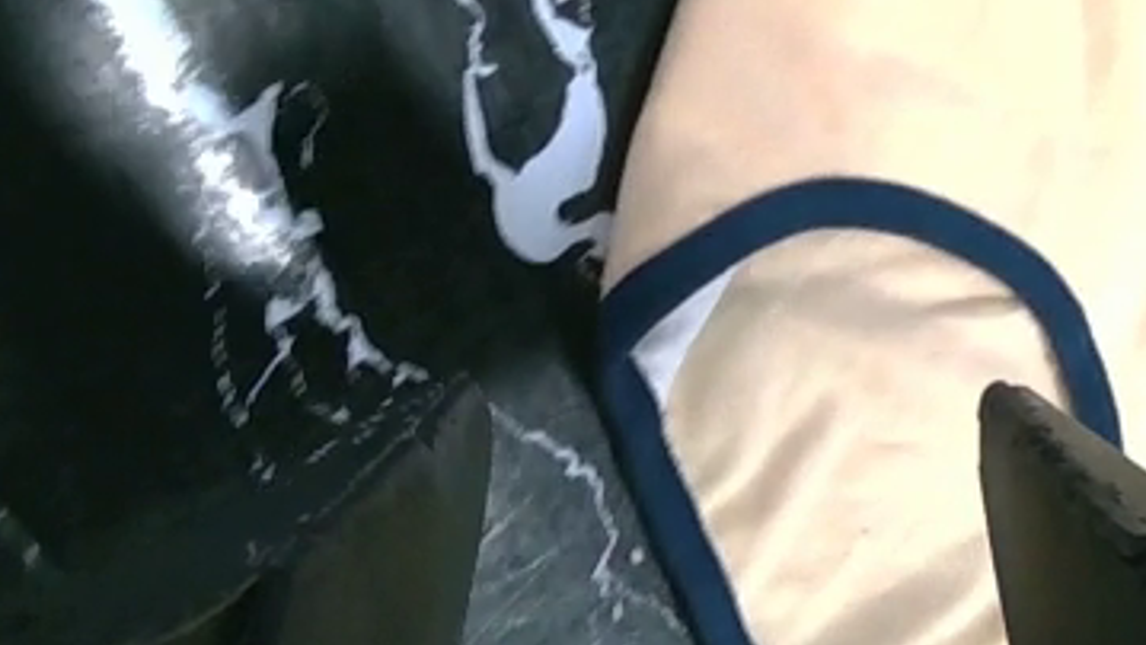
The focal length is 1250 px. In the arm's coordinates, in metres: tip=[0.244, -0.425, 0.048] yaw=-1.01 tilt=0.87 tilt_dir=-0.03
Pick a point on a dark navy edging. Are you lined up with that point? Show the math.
Dark navy edging: at (703, 253)
Where the gripper would land if it went straight down: (620, 352)
Offset right in the picture ≈ 0.012 m
Offset up in the picture ≈ 0.014 m
Picture right, in the arm's axes = (cos(yaw), sin(yaw)) = (cos(-1.01), sin(-1.01)) = (0.532, -0.847)
Picture up, in the arm's axes = (-sin(yaw), cos(yaw)) = (0.847, 0.532)
Move = offset right × picture right + offset up × picture up = 0.012 × (0.532, -0.847) + 0.014 × (0.847, 0.532) = (0.018, -0.003) m
Goal = tip + move = (0.244, -0.425) + (0.018, -0.003) = (0.262, -0.428) m
Length of the move = √(0.018² + (-0.003)²) = 0.018 m
Lined up (within 0.02 m)? 0.018 < 0.02, so yes
